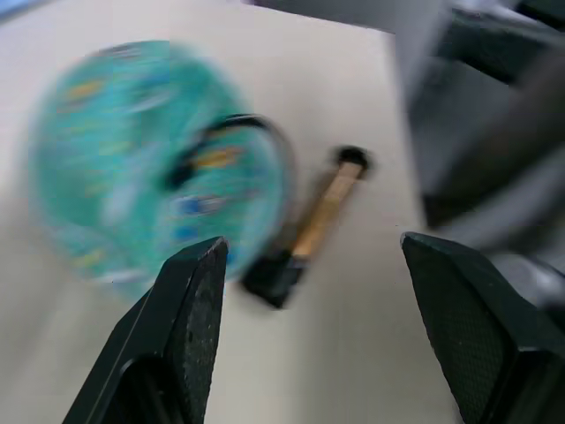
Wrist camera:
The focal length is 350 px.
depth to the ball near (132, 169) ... 20.9 cm
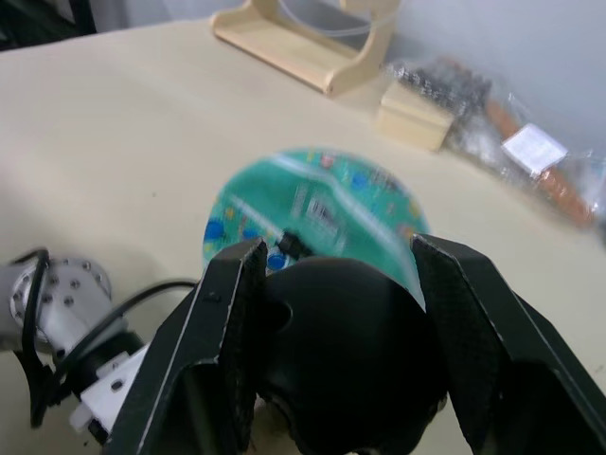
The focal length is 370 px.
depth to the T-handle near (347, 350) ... 6.9 cm
